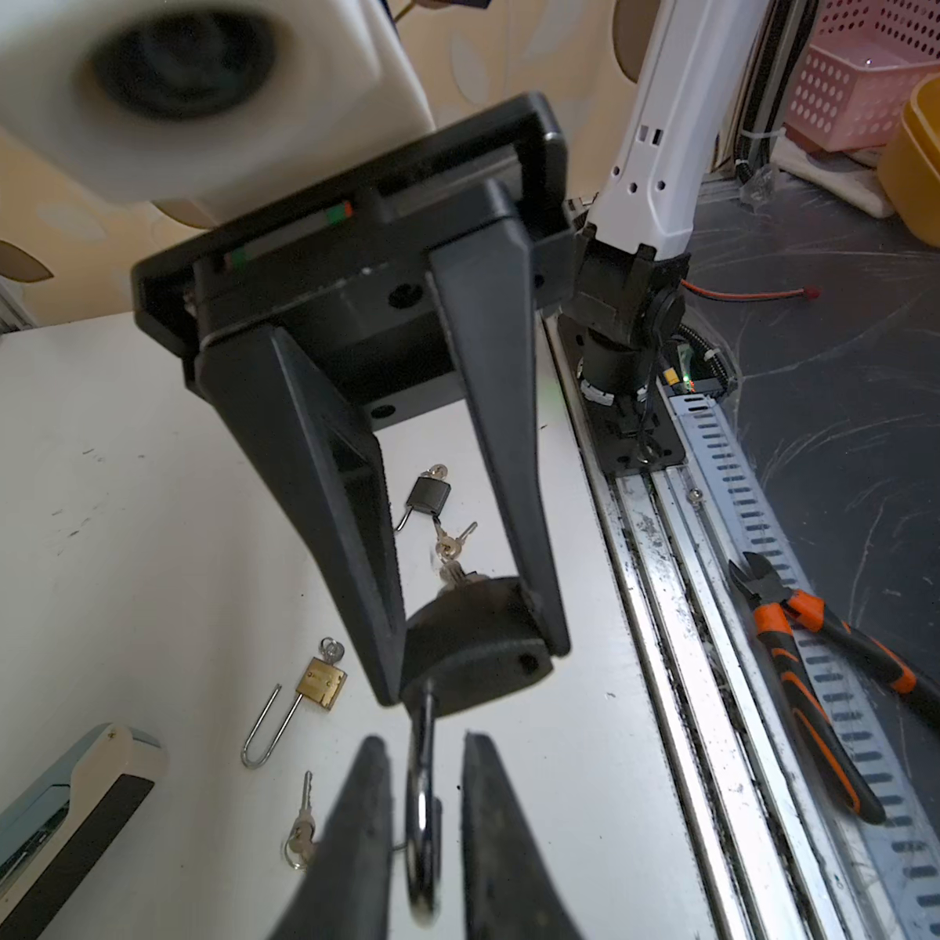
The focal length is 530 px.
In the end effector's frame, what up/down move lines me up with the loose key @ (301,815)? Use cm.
Down: 25.7 cm.
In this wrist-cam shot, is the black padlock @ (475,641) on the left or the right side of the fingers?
Right.
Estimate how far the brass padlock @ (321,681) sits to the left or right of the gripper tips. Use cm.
Left: 7.6 cm.
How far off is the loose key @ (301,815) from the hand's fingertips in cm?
~31.0 cm.
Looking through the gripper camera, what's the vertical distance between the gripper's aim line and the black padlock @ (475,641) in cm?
Up: 1.1 cm.
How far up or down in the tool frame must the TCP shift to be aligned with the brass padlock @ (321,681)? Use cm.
Down: 21.3 cm.
